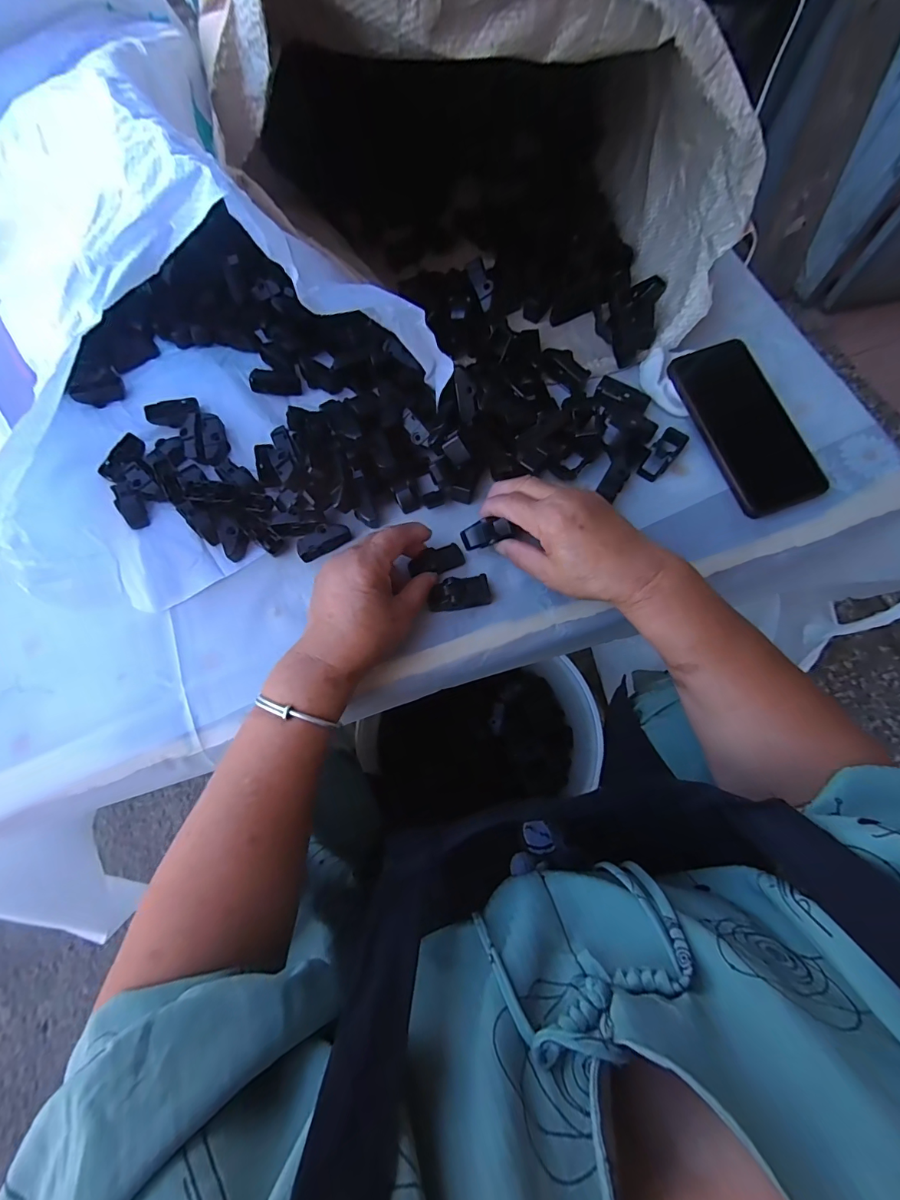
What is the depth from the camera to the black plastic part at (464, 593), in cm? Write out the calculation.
Edge pixels: (427, 600), (493, 594)
Actual size across the line of sight ≈ 5.3 cm
Size in the image = √((493 − 427)² + (600 − 594)²) = 66 px
Focal length ≈ 440 px
Depth = focal length × actual size ÷ size in the image = 440 × 5.3 ÷ 66 = 35.3 cm
